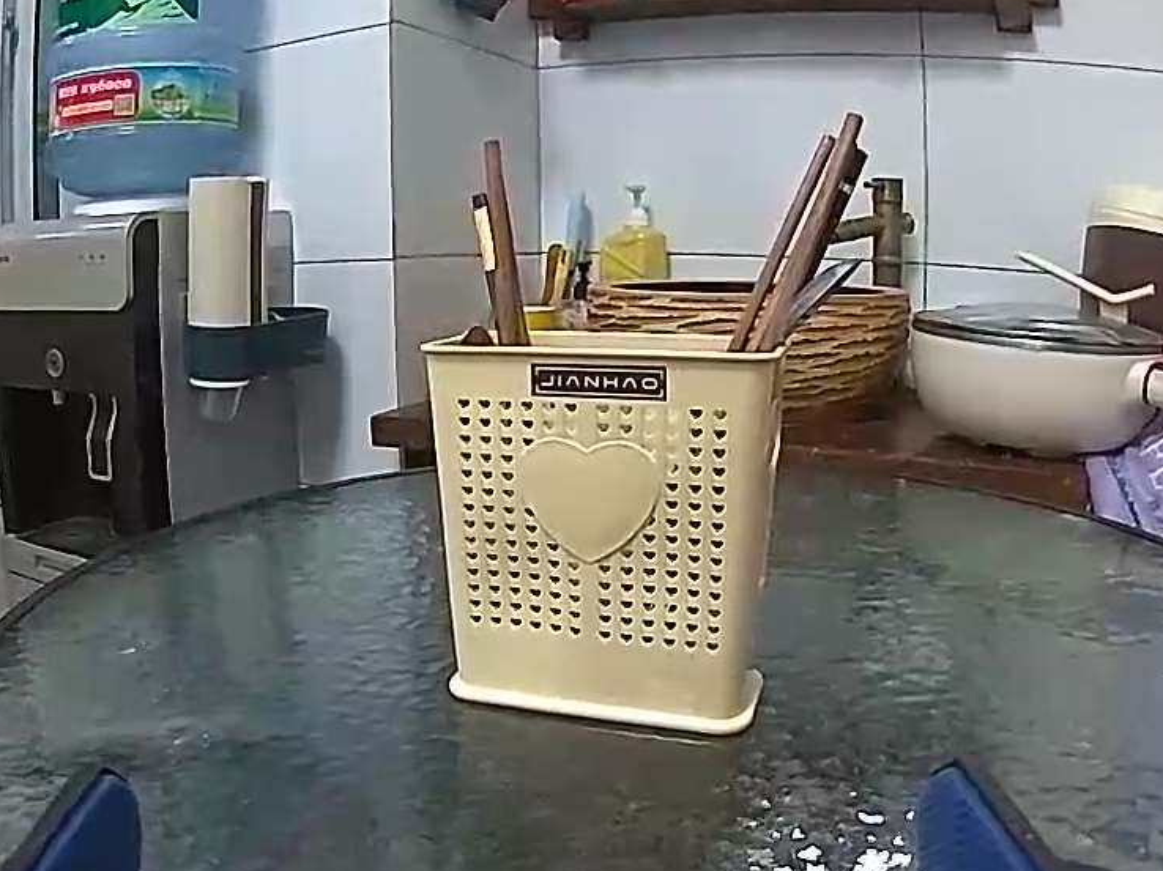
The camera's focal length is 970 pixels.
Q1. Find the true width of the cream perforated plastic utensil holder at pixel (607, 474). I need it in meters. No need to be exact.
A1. 0.13 m

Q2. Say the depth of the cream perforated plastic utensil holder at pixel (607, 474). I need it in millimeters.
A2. 375 mm

